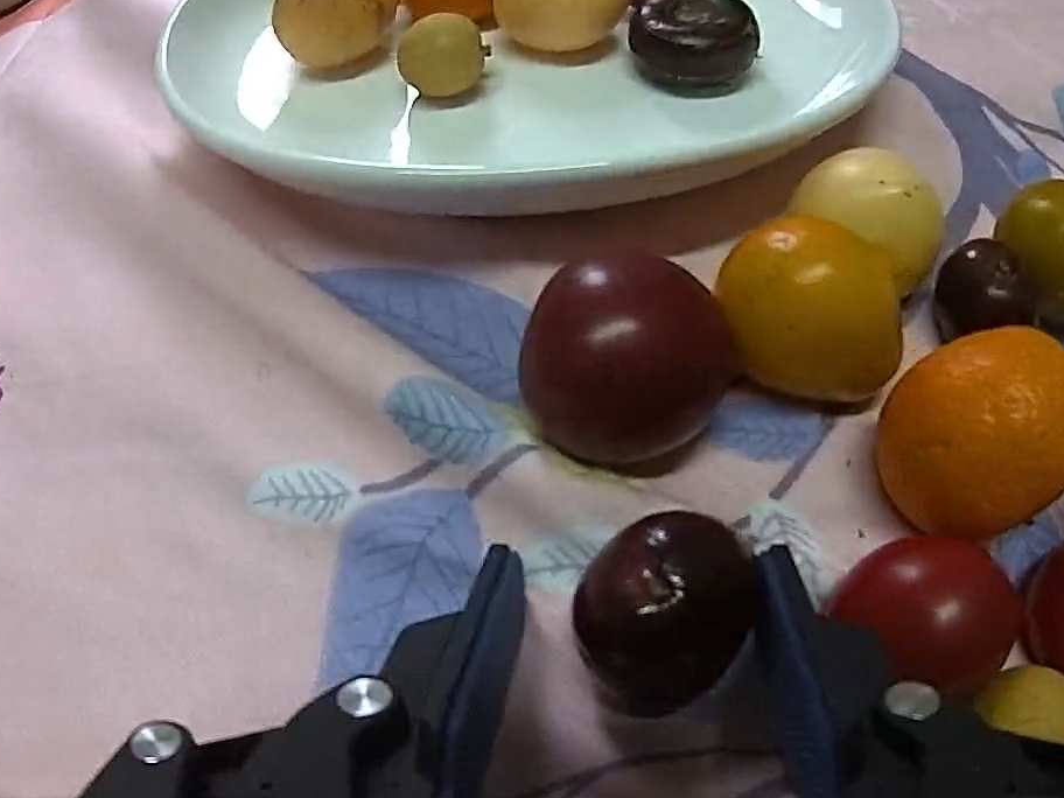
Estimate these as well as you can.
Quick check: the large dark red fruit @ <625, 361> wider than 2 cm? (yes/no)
yes
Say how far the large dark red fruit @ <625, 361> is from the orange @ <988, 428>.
roughly 6.4 cm
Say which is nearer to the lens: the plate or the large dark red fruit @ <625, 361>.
the large dark red fruit
